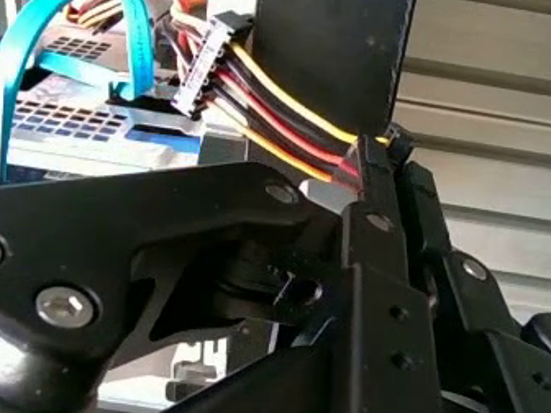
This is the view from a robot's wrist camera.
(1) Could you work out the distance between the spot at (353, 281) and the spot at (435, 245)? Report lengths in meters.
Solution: 0.038 meters
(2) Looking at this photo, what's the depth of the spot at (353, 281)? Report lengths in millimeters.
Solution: 95 millimeters
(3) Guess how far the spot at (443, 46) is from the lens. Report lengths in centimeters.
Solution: 32.4 centimeters
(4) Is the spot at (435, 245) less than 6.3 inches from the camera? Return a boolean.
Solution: true
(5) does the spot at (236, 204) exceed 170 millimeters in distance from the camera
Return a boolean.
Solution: false
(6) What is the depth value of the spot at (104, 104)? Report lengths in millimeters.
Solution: 253 millimeters
